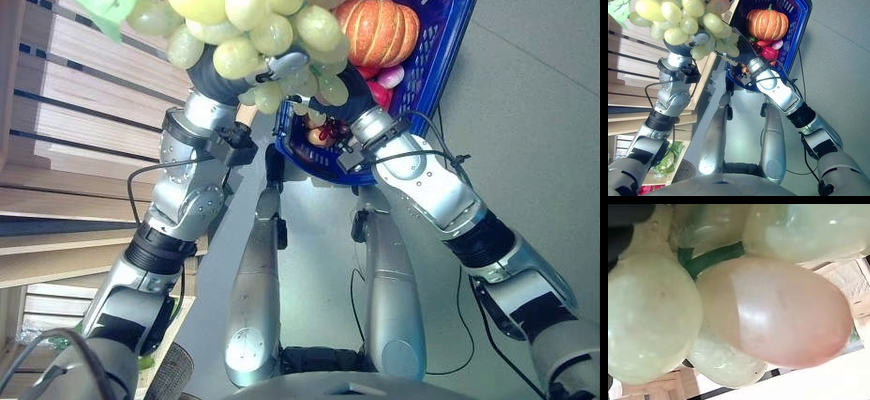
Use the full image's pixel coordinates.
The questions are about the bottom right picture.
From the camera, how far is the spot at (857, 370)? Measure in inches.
14.9 in.
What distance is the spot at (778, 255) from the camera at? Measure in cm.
7.1 cm.
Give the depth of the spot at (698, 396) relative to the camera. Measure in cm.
46.3 cm.
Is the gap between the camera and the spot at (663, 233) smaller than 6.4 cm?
No.
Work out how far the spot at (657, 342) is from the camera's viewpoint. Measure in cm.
6.8 cm.
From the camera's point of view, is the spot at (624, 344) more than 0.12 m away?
No.
